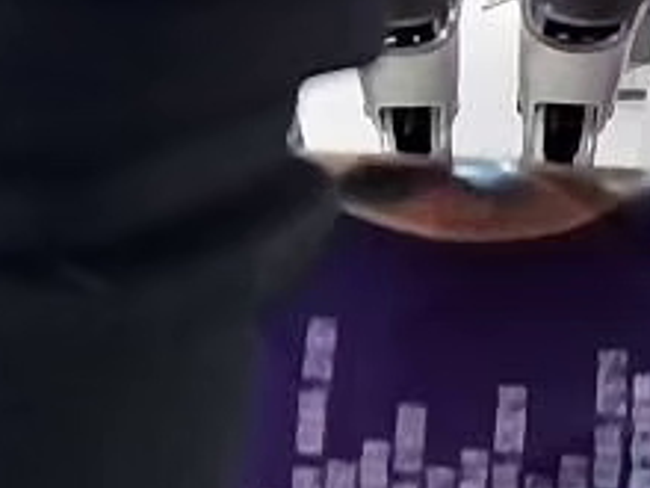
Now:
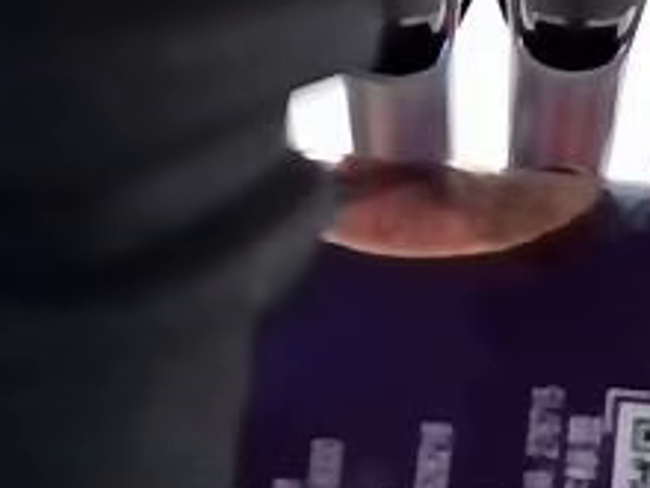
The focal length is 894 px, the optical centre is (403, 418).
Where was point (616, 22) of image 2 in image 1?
on the gripper
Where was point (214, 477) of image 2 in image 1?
on the gripper
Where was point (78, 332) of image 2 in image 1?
on the gripper
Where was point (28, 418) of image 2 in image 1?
on the gripper
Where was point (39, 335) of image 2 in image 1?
on the gripper
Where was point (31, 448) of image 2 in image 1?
on the gripper
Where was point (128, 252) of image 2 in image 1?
on the gripper
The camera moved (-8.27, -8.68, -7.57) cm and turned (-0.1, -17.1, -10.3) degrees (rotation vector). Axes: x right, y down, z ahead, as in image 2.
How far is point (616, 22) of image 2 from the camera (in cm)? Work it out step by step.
Same point in image 1: it moves with the camera, so can't triangulate
Depth ≈ 10.4 cm
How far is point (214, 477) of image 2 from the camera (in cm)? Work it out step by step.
Same point in image 1: it moves with the camera, so can't triangulate
Depth ≈ 6.6 cm
